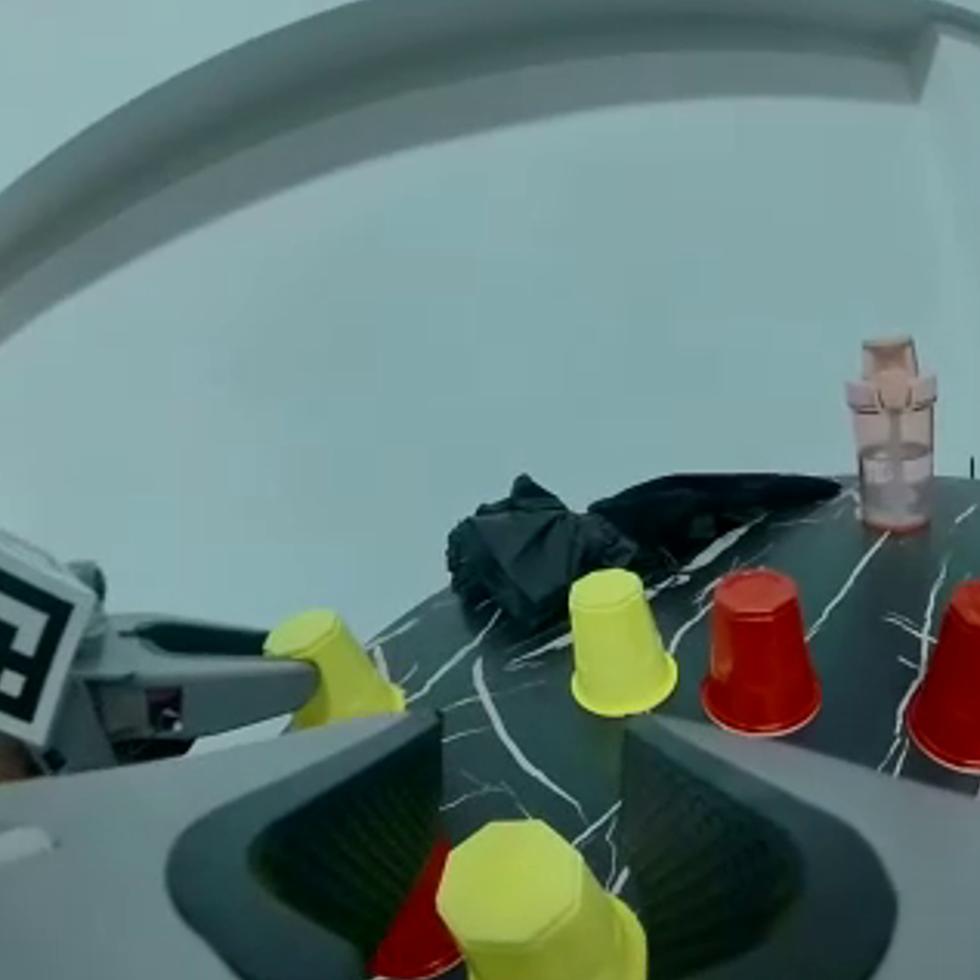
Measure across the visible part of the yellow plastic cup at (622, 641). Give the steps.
Physical size ≈ 5.5 cm
Opposite edges: (574, 644), (660, 640)
Apparent size = sqrt((660 - 574)^2 + (644 - 640)^2) = 86 px
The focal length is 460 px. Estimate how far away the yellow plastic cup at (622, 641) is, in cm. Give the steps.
Distance from the camera = focal length * physical size / apparent size = 460 * 5.5 / 86 = 29.4 cm
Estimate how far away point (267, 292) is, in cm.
63.7
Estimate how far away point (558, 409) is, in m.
0.713
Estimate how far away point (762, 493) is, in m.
0.494
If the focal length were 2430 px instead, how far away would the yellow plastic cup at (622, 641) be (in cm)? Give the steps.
Distance from the camera = focal length * physical size / apparent size = 2430 * 5.5 / 86 = 155.4 cm
